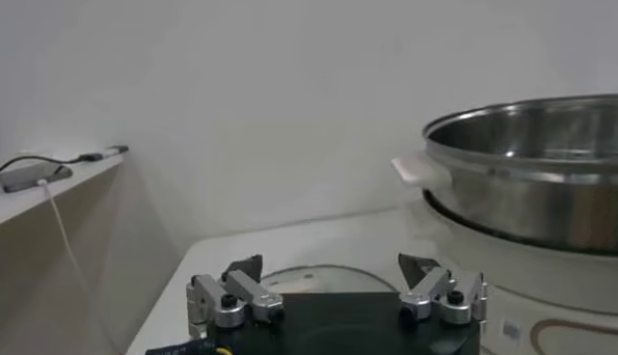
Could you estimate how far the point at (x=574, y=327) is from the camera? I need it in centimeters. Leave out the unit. 27.4
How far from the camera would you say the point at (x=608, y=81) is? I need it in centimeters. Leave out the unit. 65.9
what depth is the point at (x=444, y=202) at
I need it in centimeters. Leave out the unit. 34.6
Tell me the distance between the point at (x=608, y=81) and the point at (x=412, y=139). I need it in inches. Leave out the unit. 15.3
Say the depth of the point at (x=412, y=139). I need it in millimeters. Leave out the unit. 691
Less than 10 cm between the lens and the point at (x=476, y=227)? no
